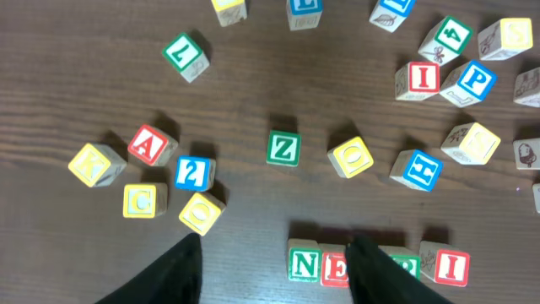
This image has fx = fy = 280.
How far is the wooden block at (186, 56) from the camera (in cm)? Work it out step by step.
True size ~ 3.0 cm
Endpoints: (175, 67), (198, 46)
Size in the image = sqrt((198 - 175)**2 + (67 - 46)**2) = 31 px
Depth = focal length * true size / size in the image = 280 * 3.0 / 31 = 27.1 cm
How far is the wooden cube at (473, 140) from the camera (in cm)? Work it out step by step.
True size ~ 4.1 cm
Endpoints: (458, 162), (483, 126)
Size in the image = sqrt((483 - 458)**2 + (162 - 126)**2) = 44 px
Depth = focal length * true size / size in the image = 280 * 4.1 / 44 = 26.1 cm
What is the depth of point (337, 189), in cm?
28.3
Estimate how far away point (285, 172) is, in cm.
28.4
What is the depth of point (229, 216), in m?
0.281
